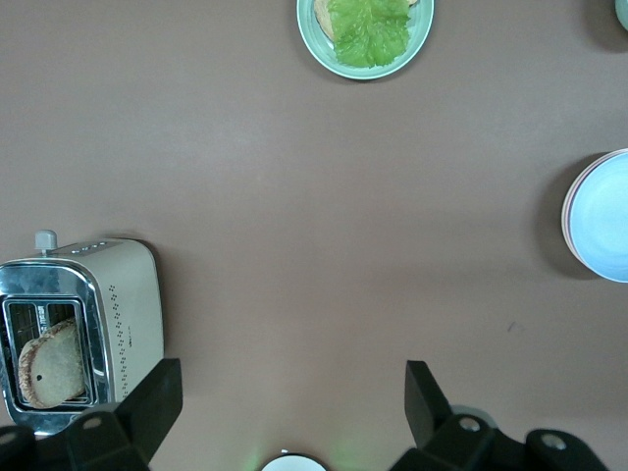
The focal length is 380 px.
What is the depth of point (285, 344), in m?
0.665
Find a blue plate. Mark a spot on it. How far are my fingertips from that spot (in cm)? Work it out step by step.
Where the fingertips would meet: at (293, 383), depth: about 16.4 cm
Blue plate: at (596, 235), depth: about 58.7 cm
Ahead = object depth - fingertip depth = 58.7 - 16.4 = 42.3 cm
Right of the fingertips: about 44.5 cm
Down from the fingertips: about -7.0 cm
Total distance = sqrt(ahead^2 + right^2 + down^2) = sqrt(42.3^2 + 44.5^2 + (-7.0)^2) = 61.8 cm
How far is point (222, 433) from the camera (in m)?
0.701
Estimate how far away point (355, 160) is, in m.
0.606
